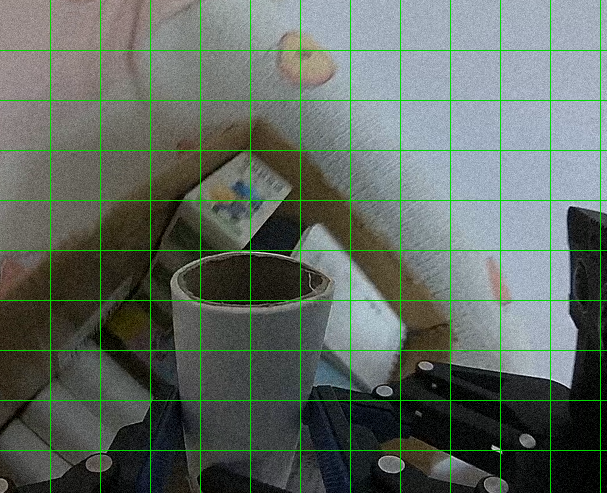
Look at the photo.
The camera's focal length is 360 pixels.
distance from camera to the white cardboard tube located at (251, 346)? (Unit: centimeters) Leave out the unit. 9.0
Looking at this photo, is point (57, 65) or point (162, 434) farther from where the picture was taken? point (57, 65)
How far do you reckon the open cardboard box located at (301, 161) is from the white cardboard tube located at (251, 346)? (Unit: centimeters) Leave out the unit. 20.5
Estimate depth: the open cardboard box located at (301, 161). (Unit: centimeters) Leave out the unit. 27.4
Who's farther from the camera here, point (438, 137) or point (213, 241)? point (438, 137)
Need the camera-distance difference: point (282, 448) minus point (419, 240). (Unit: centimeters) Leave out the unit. -20.5
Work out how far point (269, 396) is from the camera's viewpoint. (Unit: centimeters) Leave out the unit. 9.5
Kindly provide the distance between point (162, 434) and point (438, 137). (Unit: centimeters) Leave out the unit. 32.7
